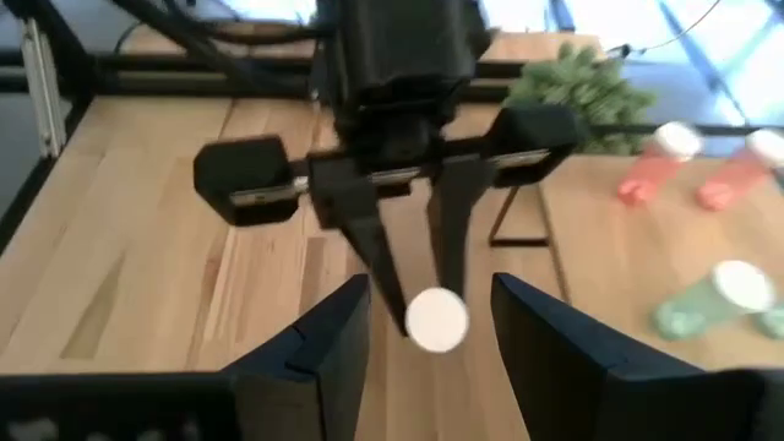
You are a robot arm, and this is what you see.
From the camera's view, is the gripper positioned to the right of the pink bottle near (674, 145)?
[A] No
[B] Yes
A
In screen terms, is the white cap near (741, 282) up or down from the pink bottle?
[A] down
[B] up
A
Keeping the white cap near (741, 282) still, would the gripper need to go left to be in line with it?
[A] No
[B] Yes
A
